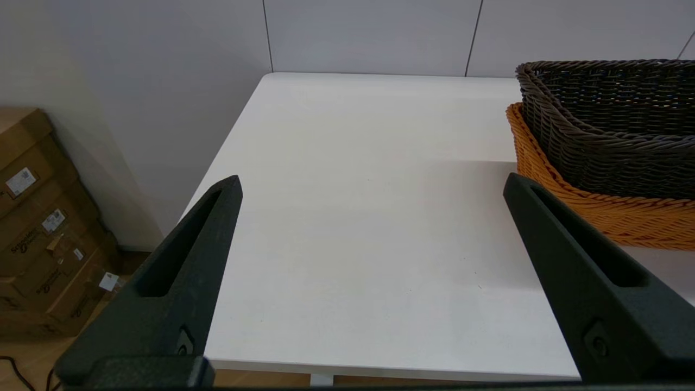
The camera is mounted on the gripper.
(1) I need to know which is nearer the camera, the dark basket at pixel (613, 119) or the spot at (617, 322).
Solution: the spot at (617, 322)
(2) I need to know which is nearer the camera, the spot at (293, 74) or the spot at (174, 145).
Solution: the spot at (293, 74)
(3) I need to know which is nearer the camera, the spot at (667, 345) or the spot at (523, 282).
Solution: the spot at (667, 345)
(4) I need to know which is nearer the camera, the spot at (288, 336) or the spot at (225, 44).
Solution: the spot at (288, 336)
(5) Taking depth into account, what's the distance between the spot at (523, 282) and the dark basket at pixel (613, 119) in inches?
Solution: approximately 11.3 in
